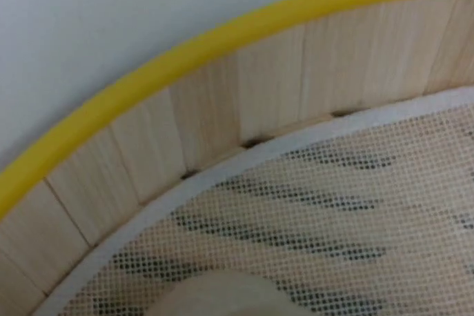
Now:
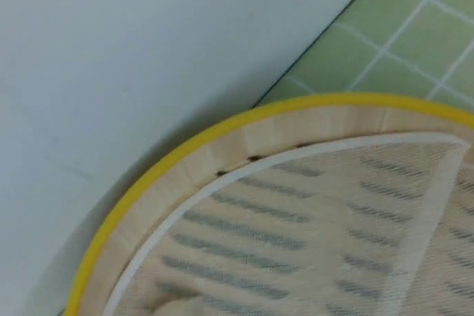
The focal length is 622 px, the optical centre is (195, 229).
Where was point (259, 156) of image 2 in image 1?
[262, 139]
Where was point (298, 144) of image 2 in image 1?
[336, 111]
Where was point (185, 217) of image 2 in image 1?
[121, 262]
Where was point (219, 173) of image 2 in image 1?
[187, 175]
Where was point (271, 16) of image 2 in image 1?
out of view
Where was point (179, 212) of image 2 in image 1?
[110, 253]
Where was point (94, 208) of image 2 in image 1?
out of view
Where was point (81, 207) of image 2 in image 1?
out of view
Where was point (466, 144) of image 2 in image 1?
out of view
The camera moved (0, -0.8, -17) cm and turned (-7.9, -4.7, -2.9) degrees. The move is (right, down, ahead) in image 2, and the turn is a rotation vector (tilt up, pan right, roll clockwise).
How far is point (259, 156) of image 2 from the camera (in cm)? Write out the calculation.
Same point in image 1: (262, 139)
Lens distortion: small
Without the rotation = (262, 139) rotated by (7.9, 4.7, 2.9) degrees = (324, 52)
Shift in y = 52 - 156 = -104 px
Pixels from centre = 52 - 229 = -177 px
Depth = (focal length · move down - pixels from centre · move ahead) / shift = (622 · (-0.8) - (-177) · (-17)) / (-104) = (-497.6 - 3009) / (-104) = -3506.6 / (-104) = 33.7 cm
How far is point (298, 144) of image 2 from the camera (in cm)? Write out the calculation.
Same point in image 1: (336, 111)
Lens distortion: small
Without the rotation = (336, 111) rotated by (7.9, 4.7, 2.9) degrees = (406, 24)
Shift in y = 24 - 144 = -120 px
Pixels from centre = 24 - 229 = -205 px
Depth = (focal length · move down - pixels from centre · move ahead) / shift = (622 · (-0.8) - (-205) · (-17)) / (-120) = (-497.6 - 3485) / (-120) = -3982.6 / (-120) = 33.2 cm
